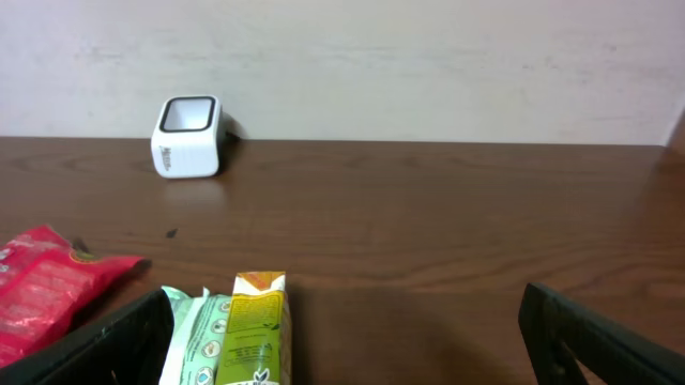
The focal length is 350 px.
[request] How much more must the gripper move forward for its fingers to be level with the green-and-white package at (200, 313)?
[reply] The green-and-white package at (200, 313) lies ahead of the gripper tips, along the gripper axis, by 12.2 centimeters.
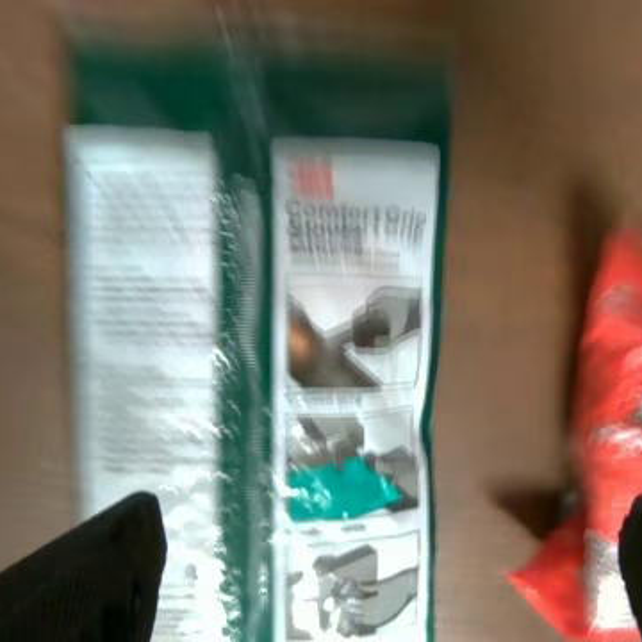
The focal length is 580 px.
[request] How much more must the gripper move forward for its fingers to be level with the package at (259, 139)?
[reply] The package at (259, 139) lies ahead of the gripper tips, along the gripper axis, by 13.9 centimeters.
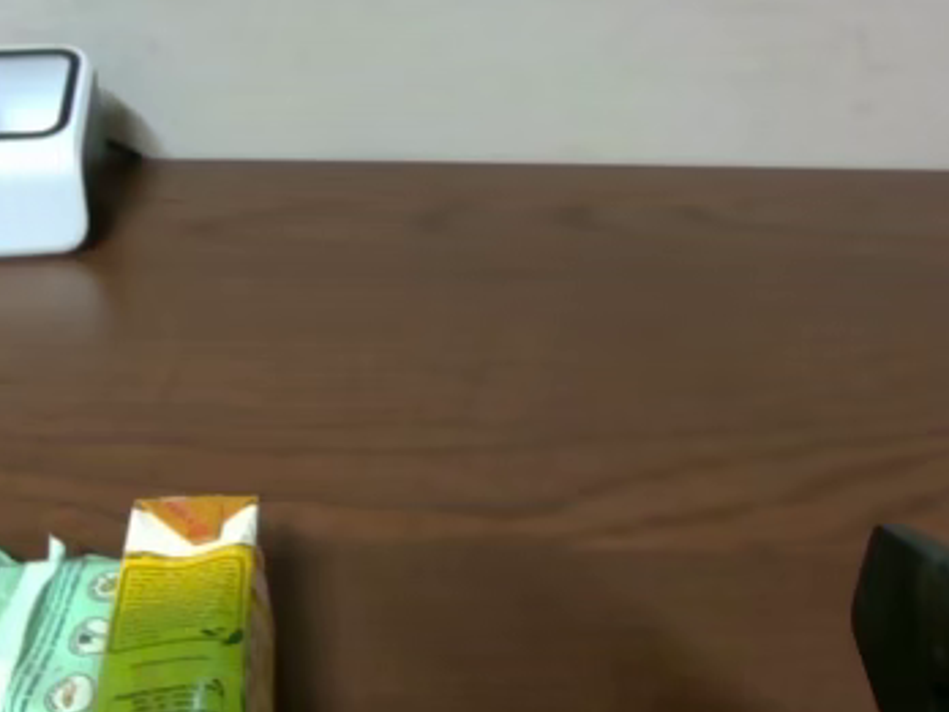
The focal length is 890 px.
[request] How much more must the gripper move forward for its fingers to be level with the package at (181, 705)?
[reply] The package at (181, 705) lies ahead of the gripper tips, along the gripper axis, by 7.0 centimeters.
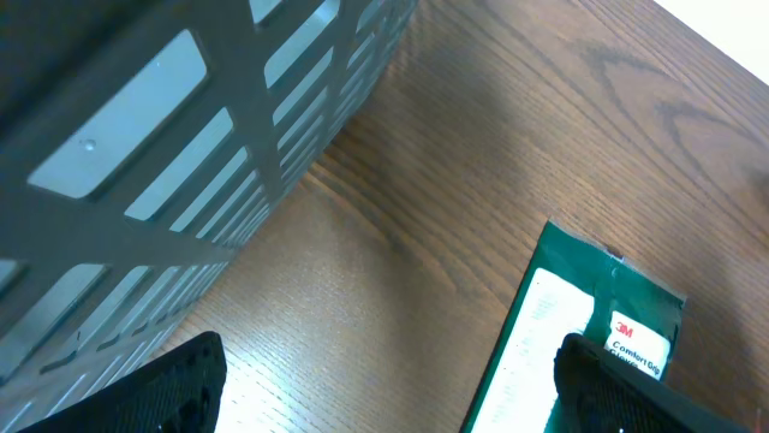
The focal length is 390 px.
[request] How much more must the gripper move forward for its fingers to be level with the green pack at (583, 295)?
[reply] The green pack at (583, 295) lies ahead of the gripper tips, along the gripper axis, by 17.4 centimeters.
